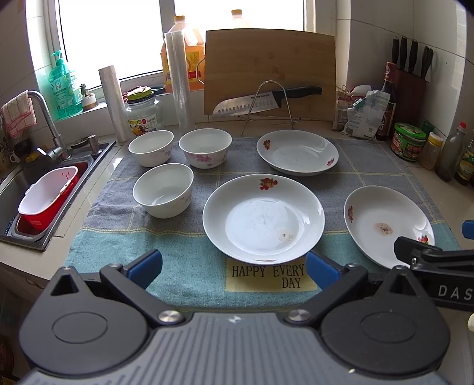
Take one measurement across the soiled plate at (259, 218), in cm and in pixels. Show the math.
Real span: about 18.1 cm
Edges: (202, 219), (324, 219)
Span in the image = 324 - 202 = 122 px
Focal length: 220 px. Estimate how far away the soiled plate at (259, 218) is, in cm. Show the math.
Distance = focal length * real span / span in the image = 220 * 18.1 / 122 = 32.6 cm
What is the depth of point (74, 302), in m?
0.054
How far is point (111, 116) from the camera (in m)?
0.563
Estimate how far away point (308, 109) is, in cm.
53.1
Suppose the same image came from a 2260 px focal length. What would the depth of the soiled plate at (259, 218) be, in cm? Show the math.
Distance = focal length * real span / span in the image = 2260 * 18.1 / 122 = 335.3 cm
